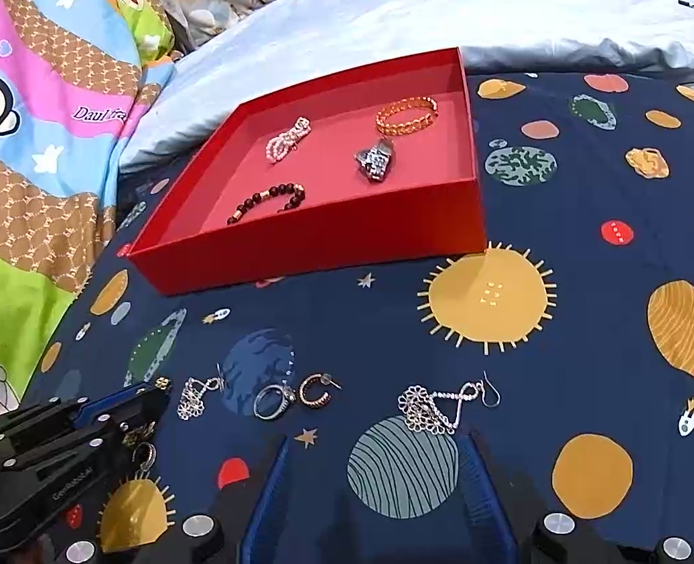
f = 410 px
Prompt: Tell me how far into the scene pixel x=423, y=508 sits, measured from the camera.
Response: It's roughly 146 mm from the lens.

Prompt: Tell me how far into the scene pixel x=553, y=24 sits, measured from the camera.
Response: It's roughly 384 mm from the lens.

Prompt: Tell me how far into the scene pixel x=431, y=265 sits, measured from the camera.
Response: It's roughly 229 mm from the lens.

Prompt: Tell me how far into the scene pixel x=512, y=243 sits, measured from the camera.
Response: It's roughly 220 mm from the lens.

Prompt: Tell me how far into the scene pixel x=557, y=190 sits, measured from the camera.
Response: It's roughly 237 mm from the lens.

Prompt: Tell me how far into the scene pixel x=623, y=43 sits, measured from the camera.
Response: It's roughly 323 mm from the lens.

